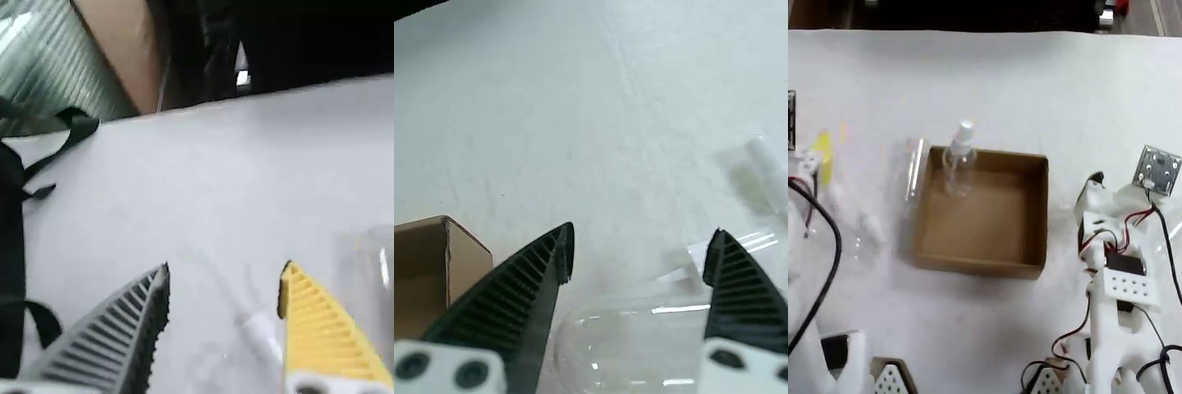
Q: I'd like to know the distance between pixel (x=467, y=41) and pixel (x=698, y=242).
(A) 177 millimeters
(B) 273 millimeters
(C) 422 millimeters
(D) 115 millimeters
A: B
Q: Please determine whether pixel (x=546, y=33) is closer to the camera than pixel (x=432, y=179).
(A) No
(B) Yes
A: A
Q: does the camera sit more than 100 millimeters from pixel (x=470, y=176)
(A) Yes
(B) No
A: A
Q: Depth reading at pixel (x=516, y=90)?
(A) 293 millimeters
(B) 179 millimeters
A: A
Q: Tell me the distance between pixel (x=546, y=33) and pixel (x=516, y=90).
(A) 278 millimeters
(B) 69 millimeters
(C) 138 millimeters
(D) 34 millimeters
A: B
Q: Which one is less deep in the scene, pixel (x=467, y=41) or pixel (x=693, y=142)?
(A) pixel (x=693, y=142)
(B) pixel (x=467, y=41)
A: A
